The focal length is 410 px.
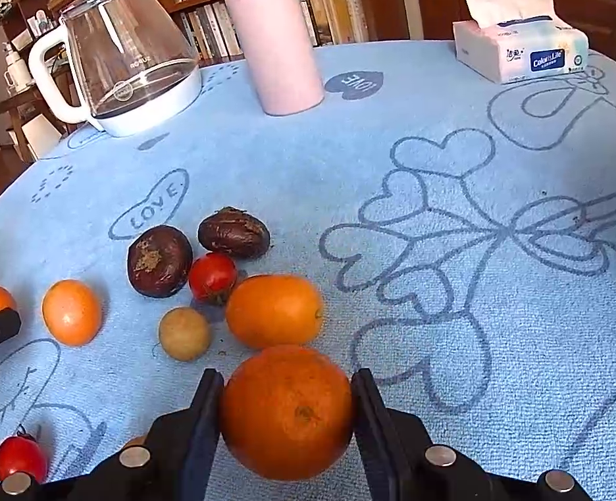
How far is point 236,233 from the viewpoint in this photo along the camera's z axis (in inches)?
8.10

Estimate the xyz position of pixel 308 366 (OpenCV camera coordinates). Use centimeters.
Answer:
(0.0, 3.1, 10.5)

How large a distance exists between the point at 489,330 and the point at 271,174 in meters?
0.19

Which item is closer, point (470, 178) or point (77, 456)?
point (77, 456)

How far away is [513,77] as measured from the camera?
330 mm

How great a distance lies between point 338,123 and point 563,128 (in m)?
0.18

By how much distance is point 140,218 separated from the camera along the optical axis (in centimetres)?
29.1

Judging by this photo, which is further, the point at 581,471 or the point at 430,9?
the point at 430,9

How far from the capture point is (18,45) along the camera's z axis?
1979mm

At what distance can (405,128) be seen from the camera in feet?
0.97

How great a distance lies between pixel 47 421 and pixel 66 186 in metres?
0.28

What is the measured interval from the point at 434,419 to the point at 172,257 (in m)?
0.16

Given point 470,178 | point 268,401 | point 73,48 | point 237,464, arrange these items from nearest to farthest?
1. point 268,401
2. point 237,464
3. point 470,178
4. point 73,48

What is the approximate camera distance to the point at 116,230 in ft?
0.94

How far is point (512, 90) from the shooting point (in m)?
0.31

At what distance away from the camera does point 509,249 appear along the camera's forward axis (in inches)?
7.54

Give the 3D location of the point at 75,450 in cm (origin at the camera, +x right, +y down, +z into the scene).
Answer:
(-11.3, 9.6, 15.5)

